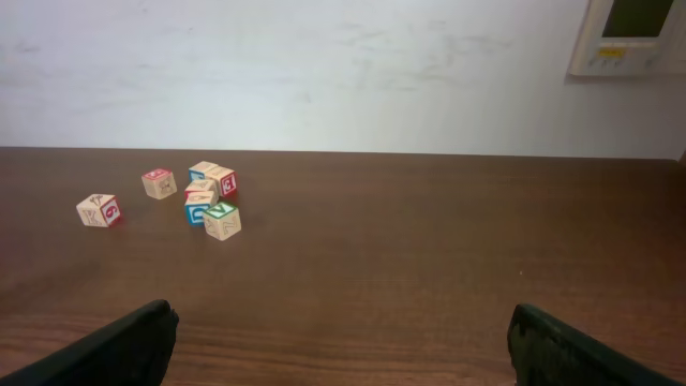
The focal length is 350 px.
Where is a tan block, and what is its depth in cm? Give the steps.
Location: (158, 180)
Edges: (155, 169), (163, 197)
Size in the image = √((163 − 155)² + (197 − 169)²) = 29 px
Physical size ≈ 4.1 cm
Distance = focal length × physical size / size in the image = 350 × 4.1 / 29 = 49.5 cm
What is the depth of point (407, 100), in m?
0.584
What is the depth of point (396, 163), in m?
0.594
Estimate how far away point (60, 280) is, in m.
0.348
